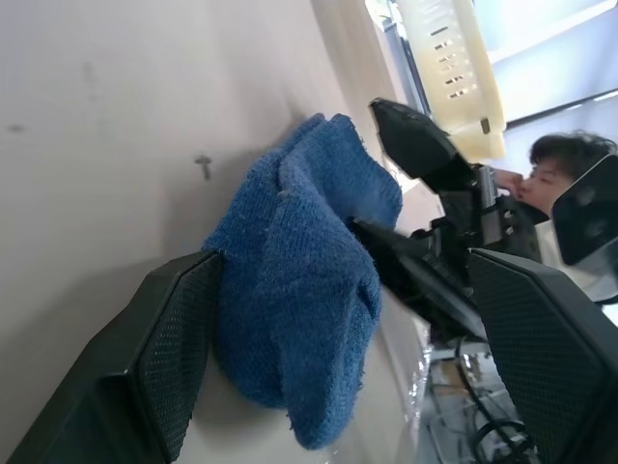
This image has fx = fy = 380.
**Next: the point at (288, 297) or the point at (50, 225), which is closer to the camera?**
the point at (50, 225)

**Taking depth into account, what's the distance between the point at (360, 148) and the point at (288, 297)?**
approx. 9.8 cm

**The point at (287, 312) or the point at (360, 148): which one is nearer the camera?**
the point at (287, 312)

**What's the straight distance from the point at (110, 295) over to the point at (287, 312)?**
approx. 4.1 cm

**Give me the depth of the point at (295, 398).**
approx. 8.6 cm

**depth from camera for the point at (258, 340)**
approx. 9.4 cm

**Depth estimate for the point at (110, 295), please.**
approx. 7.0 cm

